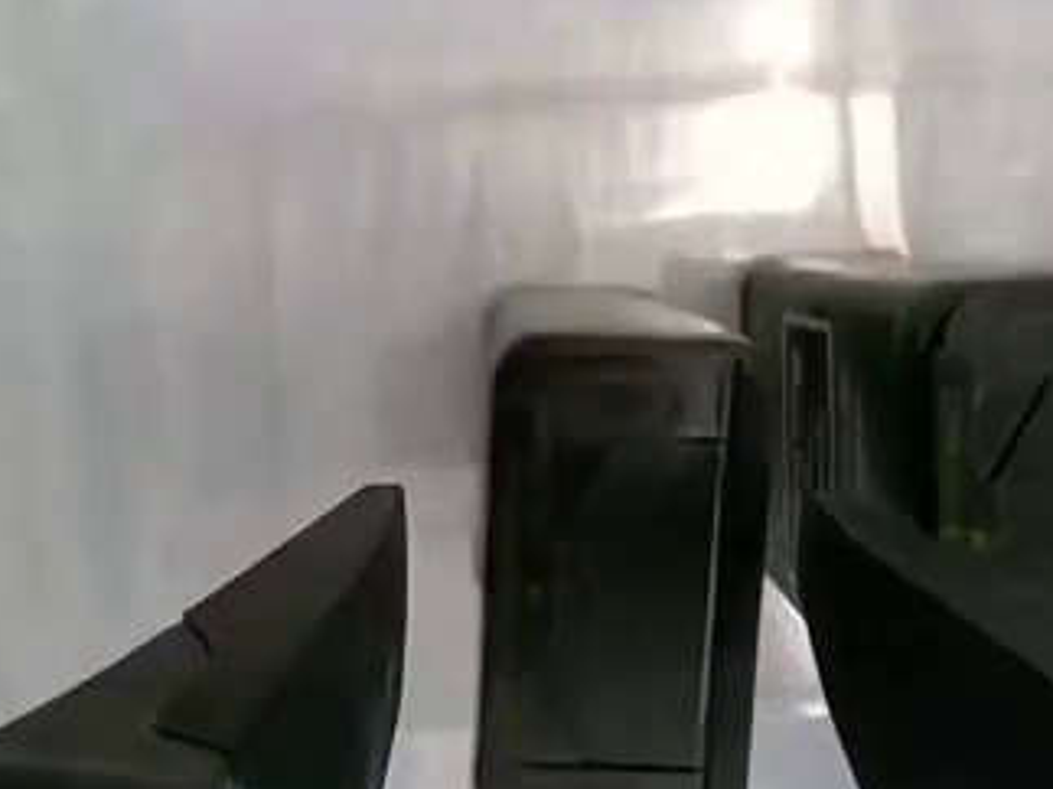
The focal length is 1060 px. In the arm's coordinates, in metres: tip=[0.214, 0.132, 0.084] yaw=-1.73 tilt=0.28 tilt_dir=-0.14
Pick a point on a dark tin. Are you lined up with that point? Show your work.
Dark tin: at (611, 559)
Going straight down, the gripper lands at: (600, 527)
Error right in the image ≈ 0.002 m
Error up in the image ≈ -0.004 m
Image right, in the arm's axes = (cos(yaw), sin(yaw)) = (cos(-1.73), sin(-1.73)) = (-0.159, -0.987)
Image up, in the arm's axes = (-sin(yaw), cos(yaw)) = (0.987, -0.159)
Move = error right · image right + error up · image up = 0.002 · (-0.159, -0.987) + (-0.004) · (0.987, -0.159) = (-0.004, -0.001) m
Target = tip + move = (0.214, 0.132) + (-0.004, -0.001) = (0.210, 0.131) m
Distance to move = √((-0.004)² + (-0.001)²) = 0.004 m
Lined up (within 0.02 m)? 0.004 < 0.02, so yes
